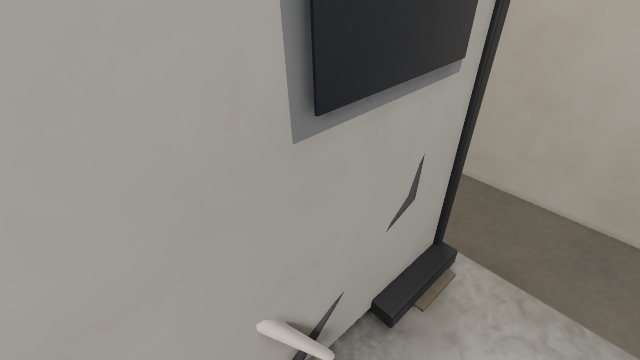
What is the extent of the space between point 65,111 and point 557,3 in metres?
3.067

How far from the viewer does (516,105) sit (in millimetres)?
2780

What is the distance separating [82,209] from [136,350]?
29.2cm

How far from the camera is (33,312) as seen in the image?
15.42 inches

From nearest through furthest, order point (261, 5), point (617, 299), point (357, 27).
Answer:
1. point (261, 5)
2. point (357, 27)
3. point (617, 299)

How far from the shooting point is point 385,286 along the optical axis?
1.229m

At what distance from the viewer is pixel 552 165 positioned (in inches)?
108.67

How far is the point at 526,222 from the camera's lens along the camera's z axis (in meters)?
2.815

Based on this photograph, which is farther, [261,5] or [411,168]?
[411,168]

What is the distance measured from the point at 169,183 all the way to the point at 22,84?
0.186 m

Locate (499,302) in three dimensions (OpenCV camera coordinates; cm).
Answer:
(71.9, 49.0, 125.4)

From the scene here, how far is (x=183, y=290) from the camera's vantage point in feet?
1.776

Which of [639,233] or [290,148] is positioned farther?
[639,233]

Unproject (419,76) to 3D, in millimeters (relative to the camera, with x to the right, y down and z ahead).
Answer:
(241, -251, 760)

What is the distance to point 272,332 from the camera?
0.765 meters

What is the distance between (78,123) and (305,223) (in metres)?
0.454

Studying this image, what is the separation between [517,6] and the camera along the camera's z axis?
2.483 metres

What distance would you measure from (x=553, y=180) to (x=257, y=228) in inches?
122.88

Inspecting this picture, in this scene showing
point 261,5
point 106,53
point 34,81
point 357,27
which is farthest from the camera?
point 357,27

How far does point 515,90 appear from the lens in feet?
8.980

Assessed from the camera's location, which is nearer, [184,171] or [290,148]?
[184,171]

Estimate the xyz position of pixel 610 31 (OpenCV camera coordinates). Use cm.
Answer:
(199.6, -102.0, 215.3)

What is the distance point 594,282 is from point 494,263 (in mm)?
667
